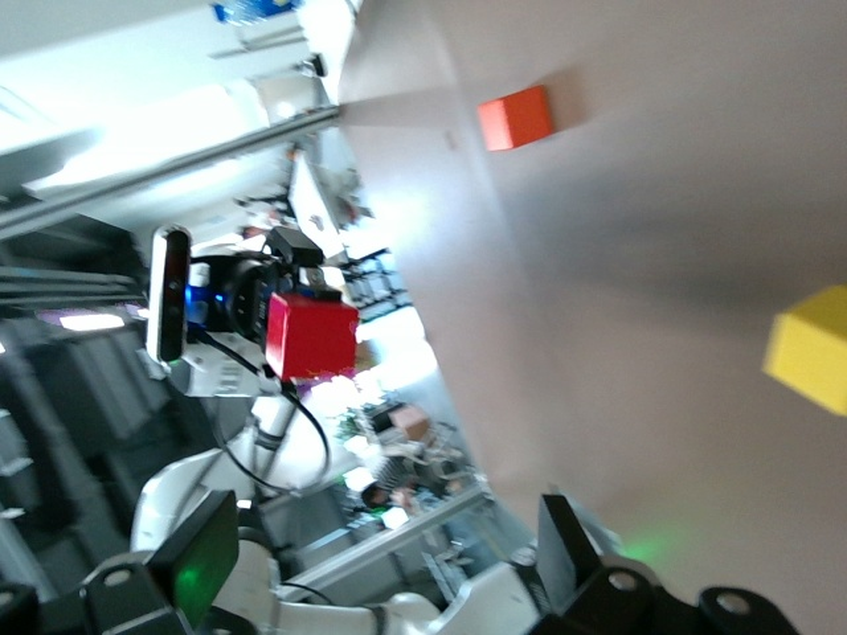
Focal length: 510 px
[request] TCP to the red block at (516, 119), side/vertical/depth components?
[reply] Right by 101 millimetres, up by 214 millimetres, forward by 358 millimetres
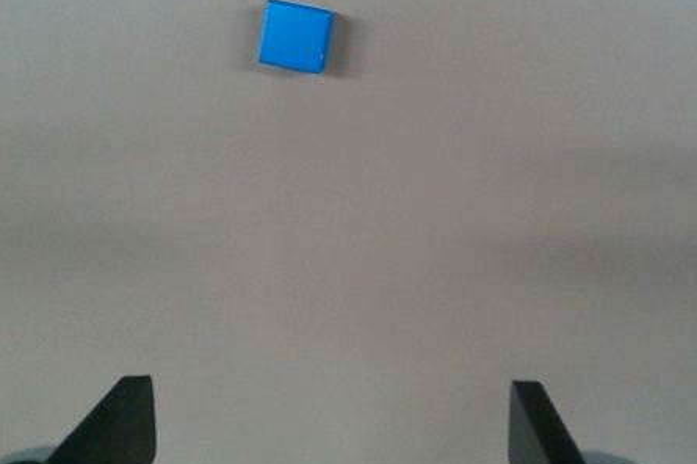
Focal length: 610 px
[request] TCP to the blue block at (296, 38), side/vertical/depth components?
[reply] Left by 49 millimetres, up by 129 millimetres, forward by 323 millimetres
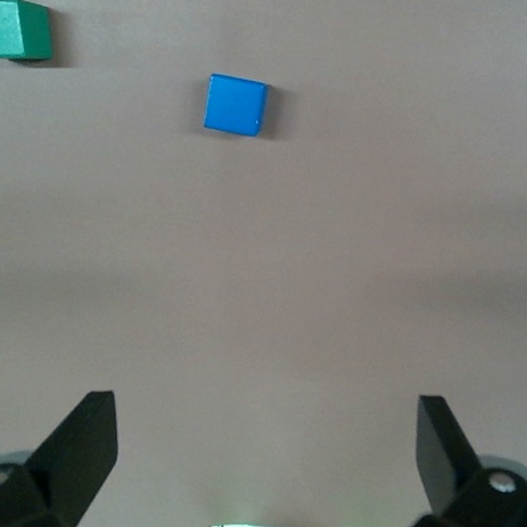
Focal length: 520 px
[request] TCP to the blue block at (236, 100), side/vertical/depth components?
[reply] Left by 49 millimetres, up by 134 millimetres, forward by 322 millimetres
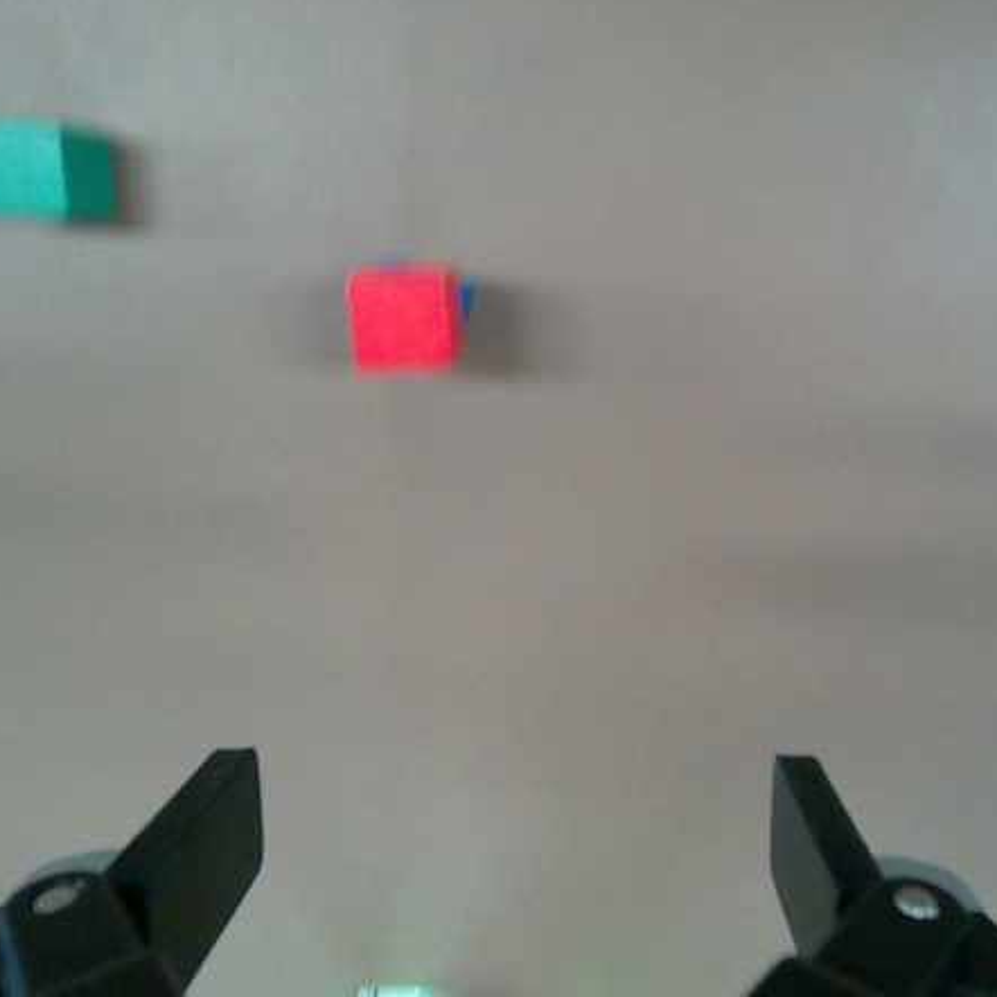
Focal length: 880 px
[request] TCP to the red block, side/vertical/depth components?
[reply] Left by 78 millimetres, up by 102 millimetres, forward by 298 millimetres
